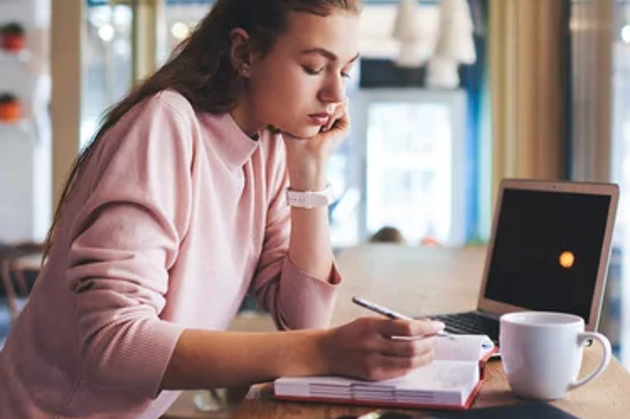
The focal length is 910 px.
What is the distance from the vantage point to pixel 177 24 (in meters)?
4.36

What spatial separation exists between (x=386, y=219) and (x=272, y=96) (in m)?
7.53

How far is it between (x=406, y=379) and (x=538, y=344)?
160mm

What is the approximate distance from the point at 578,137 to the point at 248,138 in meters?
2.31

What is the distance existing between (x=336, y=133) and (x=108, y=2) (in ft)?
10.2

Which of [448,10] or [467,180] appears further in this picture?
[467,180]

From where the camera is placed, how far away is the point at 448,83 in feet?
21.0

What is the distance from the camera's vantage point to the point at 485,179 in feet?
15.9

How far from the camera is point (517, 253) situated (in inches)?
64.6

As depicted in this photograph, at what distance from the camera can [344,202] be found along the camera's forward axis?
7.58 meters

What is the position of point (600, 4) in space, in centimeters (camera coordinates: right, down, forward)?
(95, -69, 296)

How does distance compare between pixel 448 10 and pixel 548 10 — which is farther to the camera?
pixel 448 10

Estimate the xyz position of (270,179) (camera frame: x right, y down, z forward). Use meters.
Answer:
(-0.07, -0.05, 1.46)

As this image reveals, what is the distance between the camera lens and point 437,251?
131 inches

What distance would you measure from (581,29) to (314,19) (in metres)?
2.27

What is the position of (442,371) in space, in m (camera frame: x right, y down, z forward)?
(0.16, 0.20, 1.12)

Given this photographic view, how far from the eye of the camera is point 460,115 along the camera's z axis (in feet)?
29.5

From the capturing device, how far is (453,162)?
8.94 metres

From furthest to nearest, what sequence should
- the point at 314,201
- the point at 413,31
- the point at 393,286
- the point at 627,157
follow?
the point at 413,31, the point at 627,157, the point at 393,286, the point at 314,201

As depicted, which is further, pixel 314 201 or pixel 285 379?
pixel 314 201

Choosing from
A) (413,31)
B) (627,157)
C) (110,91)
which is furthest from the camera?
(413,31)

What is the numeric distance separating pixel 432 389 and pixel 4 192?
759 centimetres

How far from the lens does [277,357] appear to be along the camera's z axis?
3.43 feet
